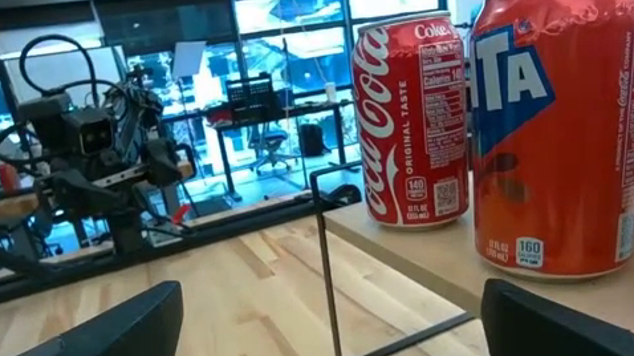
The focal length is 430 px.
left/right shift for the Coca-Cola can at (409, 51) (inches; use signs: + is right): 1.8
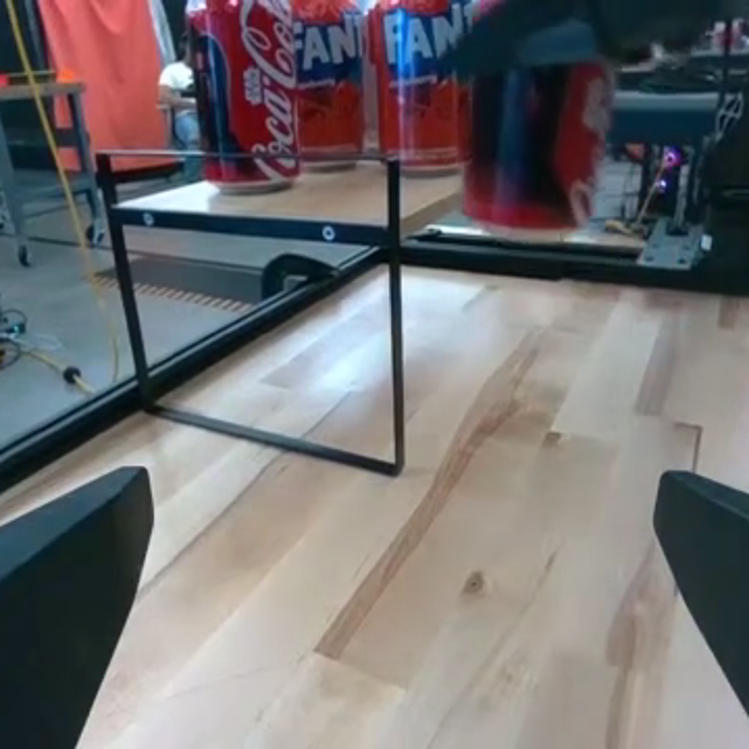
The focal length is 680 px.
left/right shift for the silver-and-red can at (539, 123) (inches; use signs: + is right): 2.9
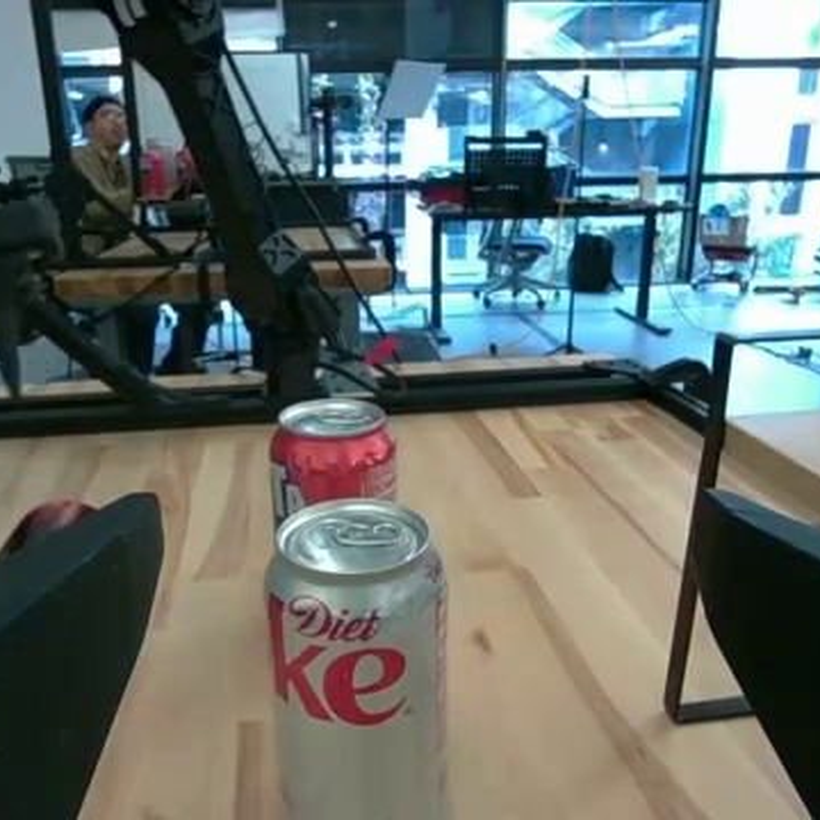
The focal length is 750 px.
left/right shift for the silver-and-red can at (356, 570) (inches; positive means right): -0.6
